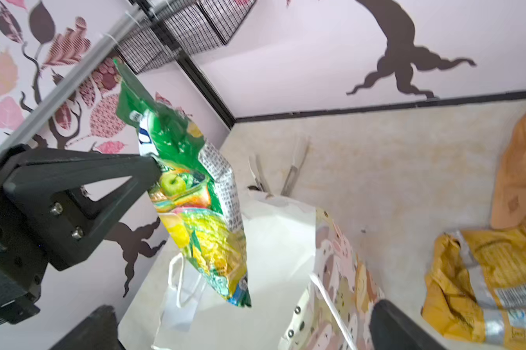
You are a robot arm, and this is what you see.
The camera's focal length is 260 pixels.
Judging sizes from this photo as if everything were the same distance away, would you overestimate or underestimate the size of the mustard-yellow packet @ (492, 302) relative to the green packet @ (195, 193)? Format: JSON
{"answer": "underestimate"}
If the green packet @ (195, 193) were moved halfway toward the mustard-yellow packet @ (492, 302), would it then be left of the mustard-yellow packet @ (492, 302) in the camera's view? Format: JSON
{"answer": "yes"}
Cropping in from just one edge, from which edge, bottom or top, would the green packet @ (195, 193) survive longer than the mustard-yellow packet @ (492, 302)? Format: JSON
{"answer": "bottom"}
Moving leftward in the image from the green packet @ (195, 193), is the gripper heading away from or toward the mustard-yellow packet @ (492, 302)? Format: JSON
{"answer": "away from"}
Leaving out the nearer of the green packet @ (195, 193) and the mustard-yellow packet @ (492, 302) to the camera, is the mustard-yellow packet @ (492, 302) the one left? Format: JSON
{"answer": "yes"}
